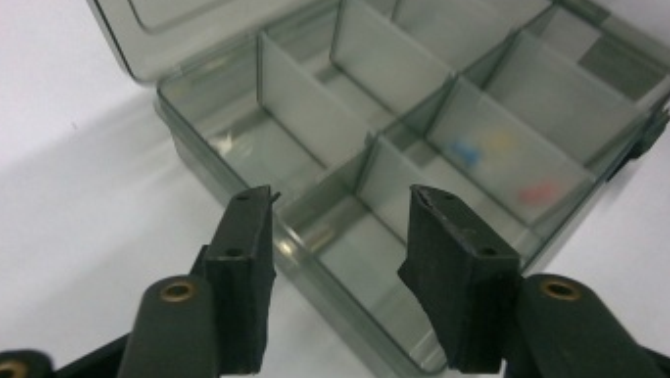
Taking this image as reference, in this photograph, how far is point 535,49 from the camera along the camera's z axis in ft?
0.636

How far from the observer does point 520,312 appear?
0.231ft

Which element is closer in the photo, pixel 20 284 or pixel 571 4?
pixel 20 284

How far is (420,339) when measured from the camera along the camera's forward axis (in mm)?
160

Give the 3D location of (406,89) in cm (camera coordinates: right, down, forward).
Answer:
(3.2, -4.5, 19.6)

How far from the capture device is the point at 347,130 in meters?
0.164

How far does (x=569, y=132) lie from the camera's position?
205 mm

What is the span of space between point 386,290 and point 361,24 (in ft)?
0.383

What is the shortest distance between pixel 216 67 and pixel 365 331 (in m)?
0.111

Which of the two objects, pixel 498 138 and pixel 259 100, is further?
pixel 259 100

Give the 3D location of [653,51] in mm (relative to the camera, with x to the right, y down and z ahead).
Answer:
(147, -64, 205)

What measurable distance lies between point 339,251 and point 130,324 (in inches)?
3.24

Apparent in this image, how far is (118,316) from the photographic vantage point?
14.7 cm

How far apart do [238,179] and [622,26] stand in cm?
20.1

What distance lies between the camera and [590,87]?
0.612ft

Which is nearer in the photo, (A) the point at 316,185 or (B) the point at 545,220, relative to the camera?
(A) the point at 316,185

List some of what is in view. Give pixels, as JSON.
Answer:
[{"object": "organiser box", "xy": [522, 120]}]

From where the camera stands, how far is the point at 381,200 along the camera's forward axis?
0.174 metres
